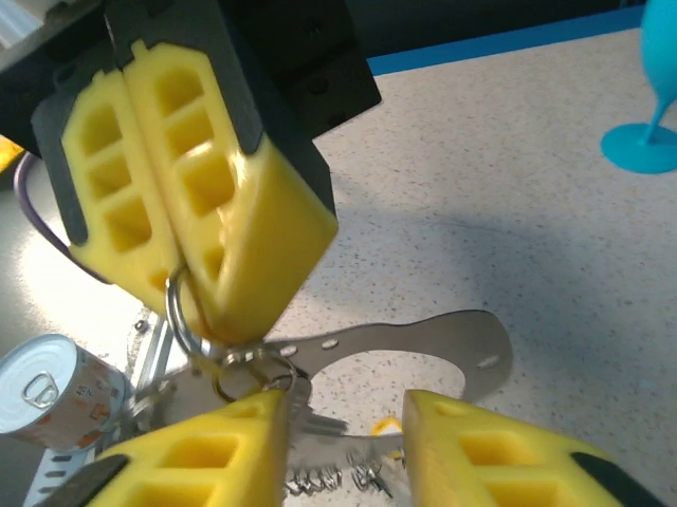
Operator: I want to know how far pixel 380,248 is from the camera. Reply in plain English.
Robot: The range from the camera to pixel 380,248 is 0.392m.
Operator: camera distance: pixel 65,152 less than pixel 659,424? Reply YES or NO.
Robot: YES
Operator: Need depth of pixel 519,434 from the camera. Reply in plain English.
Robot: From where the picture was taken, pixel 519,434 is about 0.070m away.
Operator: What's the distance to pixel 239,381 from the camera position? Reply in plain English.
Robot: The distance between the camera and pixel 239,381 comes out to 0.088m.
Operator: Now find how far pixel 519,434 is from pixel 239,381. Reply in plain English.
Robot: Pixel 519,434 lies at a distance from pixel 239,381 of about 0.055m.
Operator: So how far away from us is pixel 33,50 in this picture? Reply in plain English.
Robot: The distance between the lens and pixel 33,50 is 0.100m.
